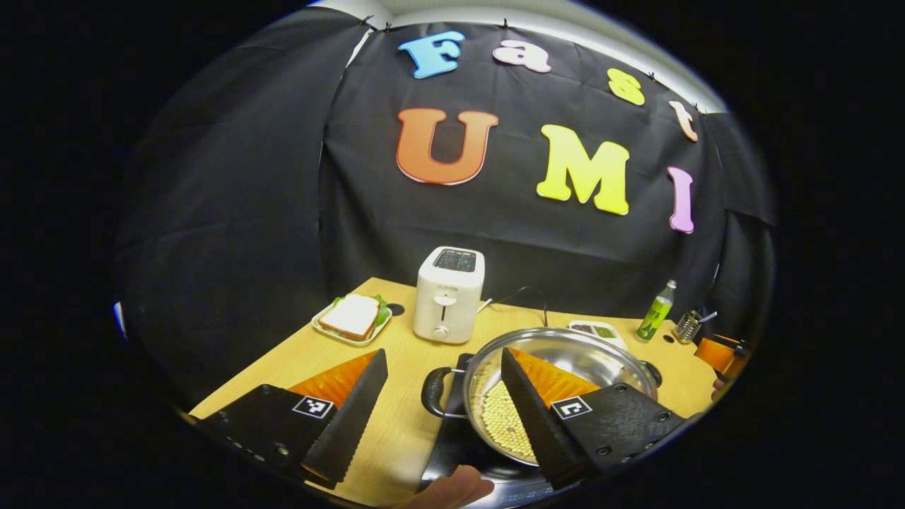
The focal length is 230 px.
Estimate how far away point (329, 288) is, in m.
0.722
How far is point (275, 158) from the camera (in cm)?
43.8
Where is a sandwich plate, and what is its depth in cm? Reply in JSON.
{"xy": [328, 333], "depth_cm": 35.8}
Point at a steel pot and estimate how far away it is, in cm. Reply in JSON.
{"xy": [570, 348], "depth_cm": 28.7}
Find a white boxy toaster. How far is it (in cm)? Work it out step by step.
Position in the image: (450, 273)
Opposite edges: (417, 290), (479, 299)
Size in the image = √((479 − 417)² + (299 − 290)²) = 63 px
Physical size ≈ 11.2 cm
Depth = focal length × physical size / size in the image = 230 × 11.2 / 63 = 40.9 cm
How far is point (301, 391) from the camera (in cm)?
7.3
